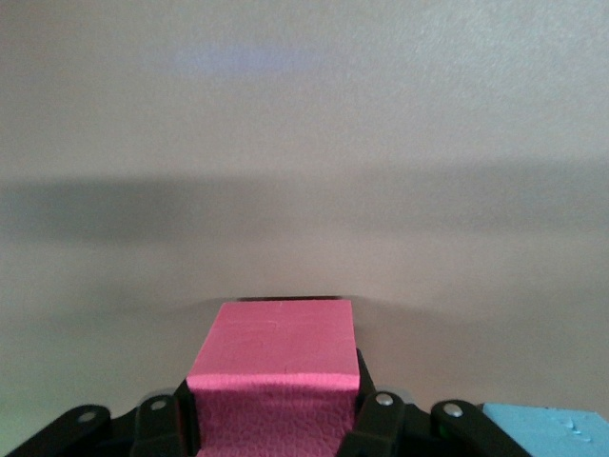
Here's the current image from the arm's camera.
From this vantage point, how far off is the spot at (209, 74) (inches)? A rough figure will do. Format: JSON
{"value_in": 6}
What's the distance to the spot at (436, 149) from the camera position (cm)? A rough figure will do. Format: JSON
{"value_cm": 16}
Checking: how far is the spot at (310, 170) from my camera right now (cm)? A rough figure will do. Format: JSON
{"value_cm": 17}
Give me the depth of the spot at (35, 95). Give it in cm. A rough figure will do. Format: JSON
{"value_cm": 16}
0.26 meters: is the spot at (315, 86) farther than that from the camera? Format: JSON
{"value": false}
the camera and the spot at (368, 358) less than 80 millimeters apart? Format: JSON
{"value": false}
